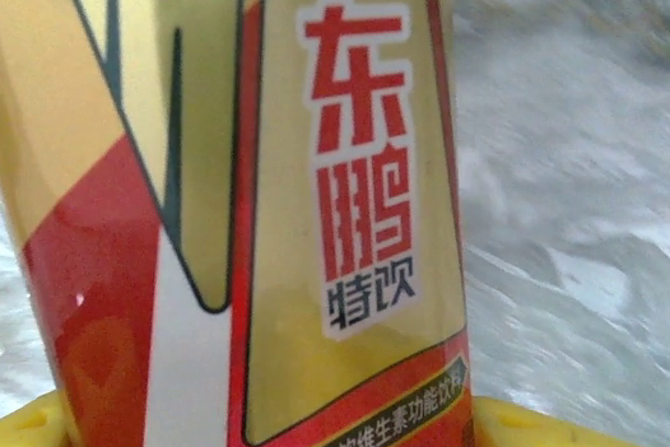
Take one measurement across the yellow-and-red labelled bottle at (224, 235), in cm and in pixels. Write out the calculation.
Physical size: about 6.4 cm
Opposite edges: (19, 246), (457, 223)
Size in the image = sqrt((457 - 19)^2 + (246 - 223)^2) = 439 px
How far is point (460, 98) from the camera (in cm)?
20.4
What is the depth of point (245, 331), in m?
0.062
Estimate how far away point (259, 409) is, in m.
0.064
